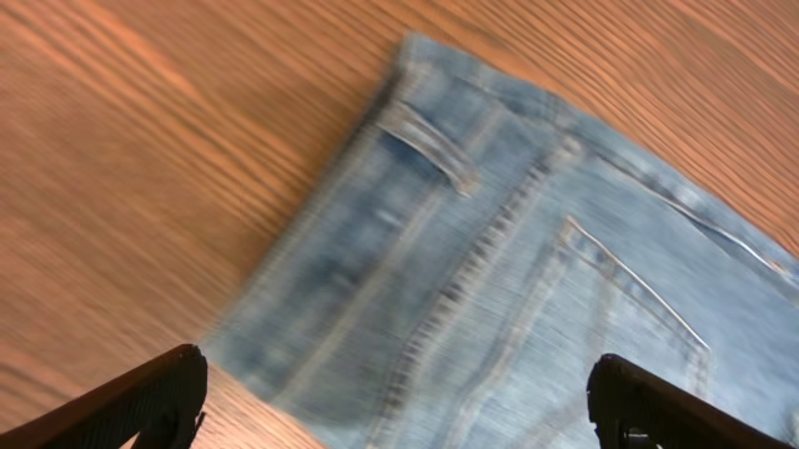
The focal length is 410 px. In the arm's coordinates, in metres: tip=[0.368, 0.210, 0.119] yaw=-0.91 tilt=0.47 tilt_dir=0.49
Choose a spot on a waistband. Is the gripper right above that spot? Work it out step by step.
Waistband: pixel (433, 64)
Going straight down, the gripper lands at: (378, 288)
Error right in the image ≈ 0.029 m
Error up in the image ≈ 0.123 m
Image right, in the arm's axes = (cos(yaw), sin(yaw)) = (cos(-0.91), sin(-0.91)) = (0.614, -0.790)
Image up, in the arm's axes = (-sin(yaw), cos(yaw)) = (0.790, 0.614)
Move = error right × image right + error up × image up = 0.029 × (0.614, -0.790) + 0.123 × (0.790, 0.614) = (0.115, 0.053) m
New position = tip + move = (0.368, 0.210) + (0.115, 0.053) = (0.483, 0.263) m
Length of the move = √(0.115² + 0.053²) = 0.127 m
Lined up (within 0.02 m)? 0.127 ≥ 0.02, so no
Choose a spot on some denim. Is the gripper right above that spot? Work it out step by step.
Denim: pixel (501, 250)
Going straight down, the gripper lands at: (378, 288)
Error right in the image ≈ 0.068 m
Error up in the image ≈ 0.022 m
Image right, in the arm's axes = (cos(yaw), sin(yaw)) = (cos(-0.91), sin(-0.91)) = (0.614, -0.790)
Image up, in the arm's axes = (-sin(yaw), cos(yaw)) = (0.790, 0.614)
Move = error right × image right + error up × image up = 0.068 × (0.614, -0.790) + 0.022 × (0.790, 0.614) = (0.059, -0.040) m
New position = tip + move = (0.368, 0.210) + (0.059, -0.040) = (0.427, 0.170) m
Length of the move = √(0.059² + (-0.040)²) = 0.071 m
Lined up (within 0.02 m)? 0.071 ≥ 0.02, so no
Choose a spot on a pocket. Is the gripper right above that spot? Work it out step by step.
Pocket: pixel (592, 312)
Going straight down, the gripper lands at: (378, 288)
Error right in the image ≈ 0.123 m
Error up in the image ≈ -0.013 m
Image right, in the arm's axes = (cos(yaw), sin(yaw)) = (cos(-0.91), sin(-0.91)) = (0.614, -0.790)
Image up, in the arm's axes = (-sin(yaw), cos(yaw)) = (0.790, 0.614)
Move = error right × image right + error up × image up = 0.123 × (0.614, -0.790) + (-0.013) × (0.790, 0.614) = (0.065, -0.105) m
New position = tip + move = (0.368, 0.210) + (0.065, -0.105) = (0.433, 0.105) m
Length of the move = √(0.065² + (-0.105)²) = 0.123 m
Lined up (within 0.02 m)? 0.123 ≥ 0.02, so no
